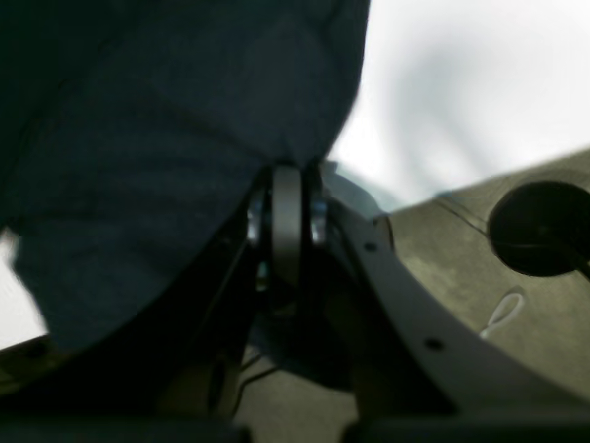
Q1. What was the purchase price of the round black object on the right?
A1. The photo cannot show this.

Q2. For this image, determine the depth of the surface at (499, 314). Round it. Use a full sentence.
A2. The photo places the surface at (499, 314) at a depth of 33in.

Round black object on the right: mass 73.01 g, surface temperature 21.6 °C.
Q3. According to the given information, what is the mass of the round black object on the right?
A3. 73.01 g

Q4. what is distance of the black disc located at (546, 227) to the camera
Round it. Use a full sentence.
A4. The depth of the black disc located at (546, 227) is 29in.

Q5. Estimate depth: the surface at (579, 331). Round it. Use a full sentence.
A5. The surface at (579, 331) has a depth from the camera of 31in.

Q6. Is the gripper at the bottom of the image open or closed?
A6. It appears closed.

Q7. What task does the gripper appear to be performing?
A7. Handling a dark cloth.

